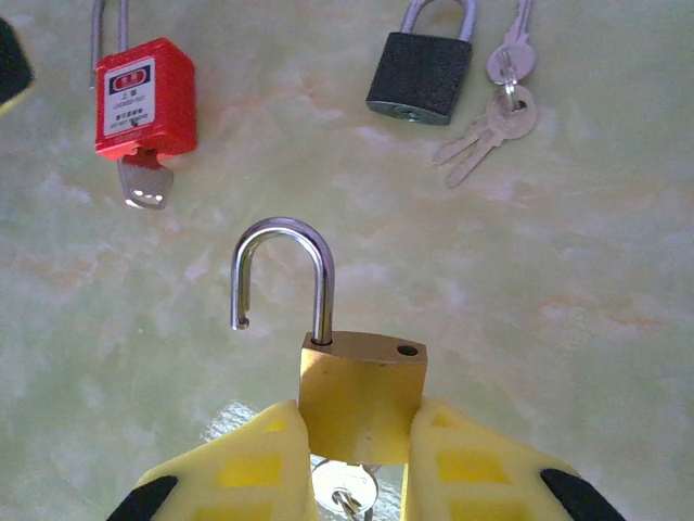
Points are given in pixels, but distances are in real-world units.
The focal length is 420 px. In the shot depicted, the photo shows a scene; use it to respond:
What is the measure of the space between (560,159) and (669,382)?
0.254 feet

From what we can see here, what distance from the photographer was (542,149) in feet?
0.47

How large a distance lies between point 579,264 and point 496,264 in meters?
0.03

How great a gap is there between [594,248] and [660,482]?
0.236 feet

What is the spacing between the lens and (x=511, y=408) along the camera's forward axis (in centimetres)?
13.8

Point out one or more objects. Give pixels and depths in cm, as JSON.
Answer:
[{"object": "brass padlock", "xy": [363, 380], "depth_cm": 7.9}, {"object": "counter", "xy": [607, 358], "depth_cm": 13.1}, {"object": "key", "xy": [344, 485], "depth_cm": 8.6}]

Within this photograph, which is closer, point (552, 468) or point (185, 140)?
point (552, 468)

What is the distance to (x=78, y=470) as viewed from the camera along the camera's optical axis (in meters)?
0.19

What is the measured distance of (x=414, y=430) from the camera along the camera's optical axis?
2.95 inches

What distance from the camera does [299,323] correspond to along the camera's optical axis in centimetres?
16.5

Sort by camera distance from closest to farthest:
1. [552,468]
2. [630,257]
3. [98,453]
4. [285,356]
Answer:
[552,468]
[630,257]
[285,356]
[98,453]

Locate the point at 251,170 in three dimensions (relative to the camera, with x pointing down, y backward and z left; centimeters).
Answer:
(-3.9, -18.0, 4.2)

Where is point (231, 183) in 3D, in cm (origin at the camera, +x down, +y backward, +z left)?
(-3.3, -18.3, 5.1)

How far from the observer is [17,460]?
202 mm

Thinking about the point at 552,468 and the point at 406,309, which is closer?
the point at 552,468

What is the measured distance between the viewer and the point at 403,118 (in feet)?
0.53

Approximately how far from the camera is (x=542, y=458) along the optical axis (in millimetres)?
66

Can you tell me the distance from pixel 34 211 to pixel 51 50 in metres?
0.09
